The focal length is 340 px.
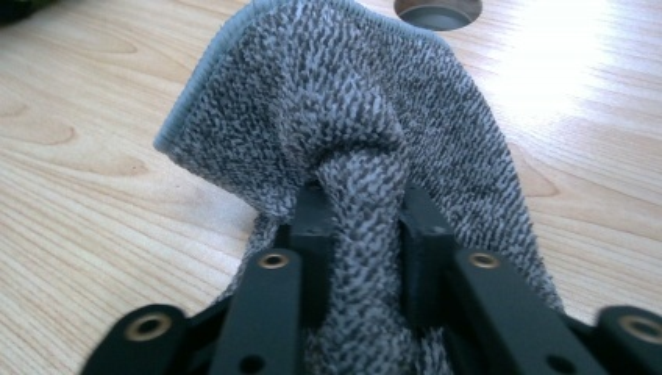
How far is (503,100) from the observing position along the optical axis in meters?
0.156

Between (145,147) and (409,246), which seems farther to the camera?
(145,147)

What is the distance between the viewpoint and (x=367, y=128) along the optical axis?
0.278 feet

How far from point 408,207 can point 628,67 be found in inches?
6.09

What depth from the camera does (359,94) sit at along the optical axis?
8.4 cm

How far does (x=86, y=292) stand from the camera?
127mm

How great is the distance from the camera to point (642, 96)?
0.150 metres

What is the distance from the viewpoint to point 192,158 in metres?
0.099

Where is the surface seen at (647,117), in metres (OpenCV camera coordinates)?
(0.136, -0.030, 0.144)

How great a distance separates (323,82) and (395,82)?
0.082 ft

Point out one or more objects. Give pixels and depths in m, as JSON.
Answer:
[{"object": "cloth", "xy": [344, 100], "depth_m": 0.084}]

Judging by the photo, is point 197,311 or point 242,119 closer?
point 242,119

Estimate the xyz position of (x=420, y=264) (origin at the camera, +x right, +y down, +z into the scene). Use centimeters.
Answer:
(2.0, 1.7, 7.4)

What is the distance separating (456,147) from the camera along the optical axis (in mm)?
103

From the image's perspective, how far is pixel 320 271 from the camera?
75mm

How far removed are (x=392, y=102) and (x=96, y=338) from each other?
0.130m

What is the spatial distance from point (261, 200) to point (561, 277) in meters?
0.104

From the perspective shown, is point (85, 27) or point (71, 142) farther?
point (85, 27)
